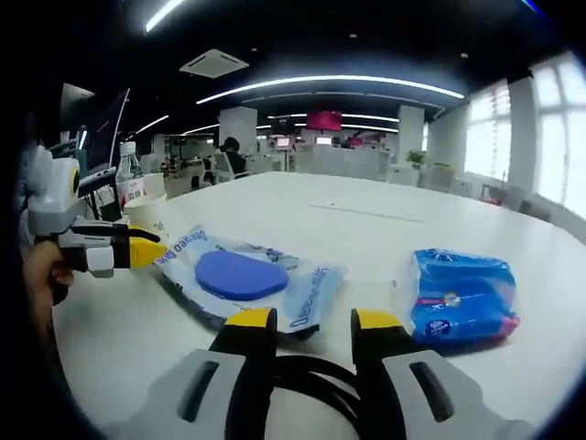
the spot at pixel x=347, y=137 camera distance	510.7 centimeters
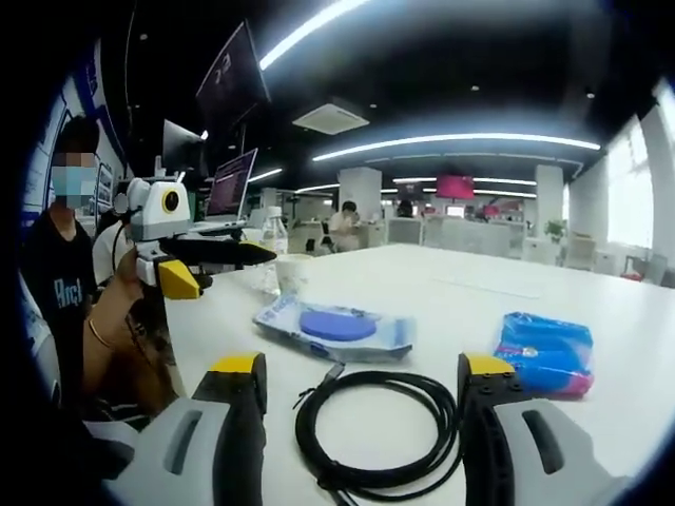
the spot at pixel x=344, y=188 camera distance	489.1 centimeters
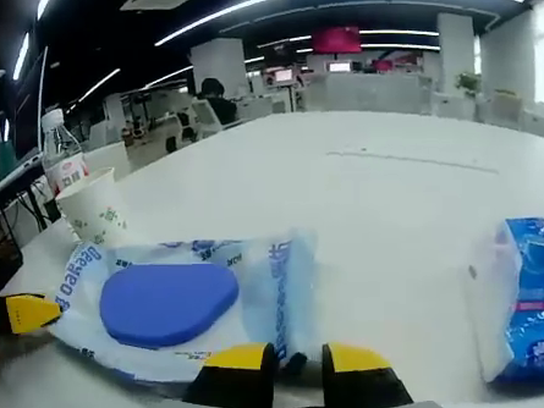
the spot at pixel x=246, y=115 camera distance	280.9 centimeters
